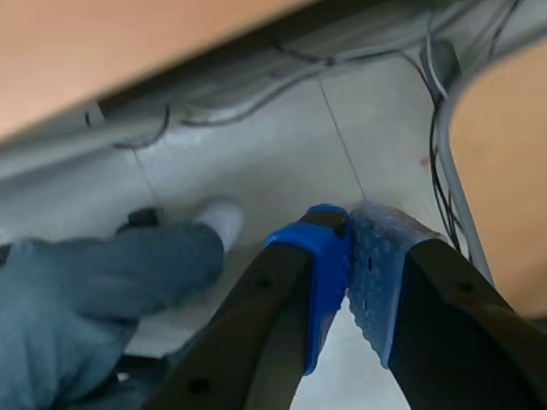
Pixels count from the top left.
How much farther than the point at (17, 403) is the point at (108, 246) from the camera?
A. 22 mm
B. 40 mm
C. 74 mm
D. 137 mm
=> D
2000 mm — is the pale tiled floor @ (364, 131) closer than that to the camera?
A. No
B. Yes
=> B
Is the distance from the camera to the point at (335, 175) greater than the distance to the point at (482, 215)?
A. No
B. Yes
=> B
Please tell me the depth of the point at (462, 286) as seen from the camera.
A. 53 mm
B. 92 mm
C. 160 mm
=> B
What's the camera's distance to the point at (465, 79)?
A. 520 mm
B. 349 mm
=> B
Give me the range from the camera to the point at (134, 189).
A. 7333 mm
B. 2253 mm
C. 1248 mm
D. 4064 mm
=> C
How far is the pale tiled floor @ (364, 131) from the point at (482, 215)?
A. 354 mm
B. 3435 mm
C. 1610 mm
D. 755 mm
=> D
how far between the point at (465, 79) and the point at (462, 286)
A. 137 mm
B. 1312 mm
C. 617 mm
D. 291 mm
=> D
